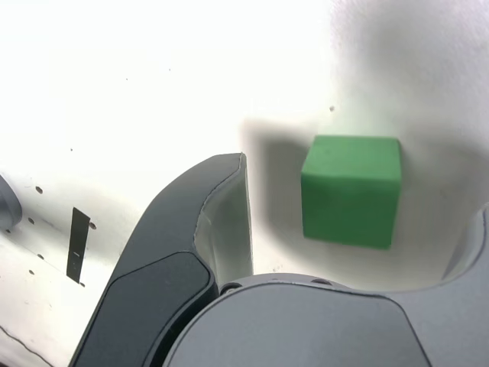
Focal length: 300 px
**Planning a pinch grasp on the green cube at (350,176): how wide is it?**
3.9 cm

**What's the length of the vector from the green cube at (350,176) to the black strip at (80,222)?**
27.4 cm

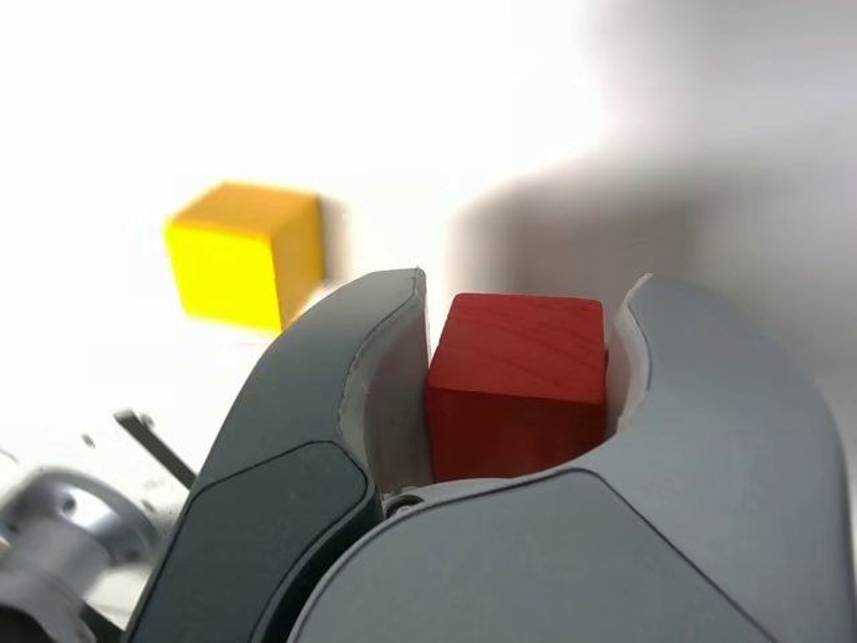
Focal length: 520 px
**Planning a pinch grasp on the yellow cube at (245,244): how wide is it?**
5.7 cm

